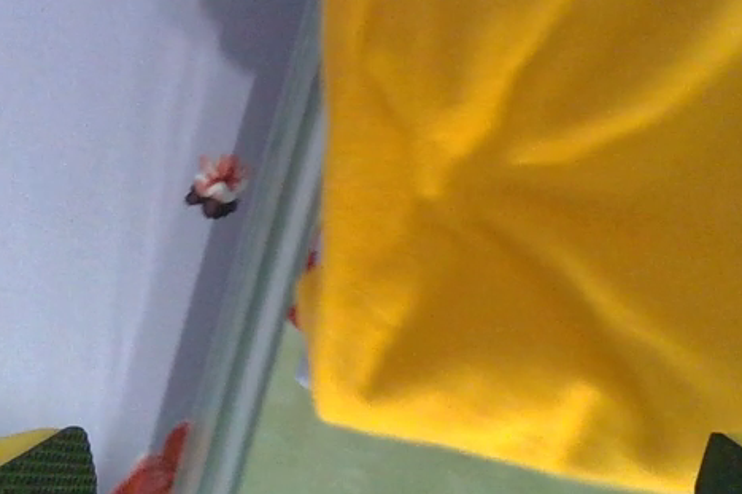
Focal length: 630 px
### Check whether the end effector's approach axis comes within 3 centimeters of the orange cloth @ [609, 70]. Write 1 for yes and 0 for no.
0

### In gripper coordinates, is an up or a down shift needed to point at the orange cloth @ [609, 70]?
up

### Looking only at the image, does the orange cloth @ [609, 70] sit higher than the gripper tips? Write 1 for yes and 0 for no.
1

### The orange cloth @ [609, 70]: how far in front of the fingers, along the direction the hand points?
0.107 meters

